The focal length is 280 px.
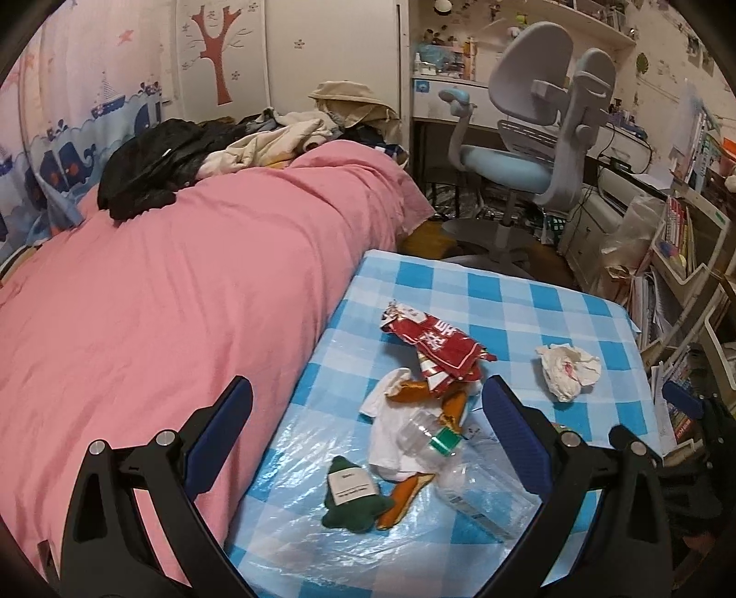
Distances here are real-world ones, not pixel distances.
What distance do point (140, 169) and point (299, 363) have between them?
0.87 metres

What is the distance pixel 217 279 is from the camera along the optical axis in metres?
0.35

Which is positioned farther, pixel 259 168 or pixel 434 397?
pixel 259 168

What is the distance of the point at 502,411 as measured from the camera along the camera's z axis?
9.2 cm

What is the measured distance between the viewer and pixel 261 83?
1006mm

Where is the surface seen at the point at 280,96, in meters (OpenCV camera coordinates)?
(-0.401, -0.958, 1.051)

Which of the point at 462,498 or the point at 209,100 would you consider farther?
the point at 209,100

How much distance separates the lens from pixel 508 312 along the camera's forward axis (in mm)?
387

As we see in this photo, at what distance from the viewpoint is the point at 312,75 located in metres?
0.97

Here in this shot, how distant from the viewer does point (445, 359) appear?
27.3cm

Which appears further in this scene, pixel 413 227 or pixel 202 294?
pixel 413 227

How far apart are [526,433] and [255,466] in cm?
24.3

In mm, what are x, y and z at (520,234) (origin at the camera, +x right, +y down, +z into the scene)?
(650, -269, 1046)

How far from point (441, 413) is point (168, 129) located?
3.851 ft

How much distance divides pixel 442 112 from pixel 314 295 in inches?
43.22

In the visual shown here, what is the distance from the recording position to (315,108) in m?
1.05

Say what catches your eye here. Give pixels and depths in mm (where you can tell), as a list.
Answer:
- pink cover [161,299]: 347 mm
- green band [445,441]
- green plush toy [352,495]: 190 mm
- blue-and-white checked table [506,295]: 413 mm
- red snack wrapper [437,345]: 295 mm
- clear plastic bag [488,492]

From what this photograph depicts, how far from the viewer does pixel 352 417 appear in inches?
10.78
